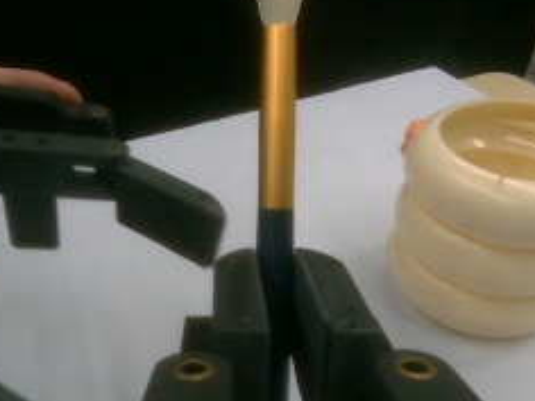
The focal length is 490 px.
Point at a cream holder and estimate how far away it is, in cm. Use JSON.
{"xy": [517, 193], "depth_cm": 20.4}
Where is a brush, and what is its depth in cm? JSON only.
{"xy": [273, 157], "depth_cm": 8.4}
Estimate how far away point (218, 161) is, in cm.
41.4
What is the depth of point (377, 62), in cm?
105.7
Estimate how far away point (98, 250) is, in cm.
34.0
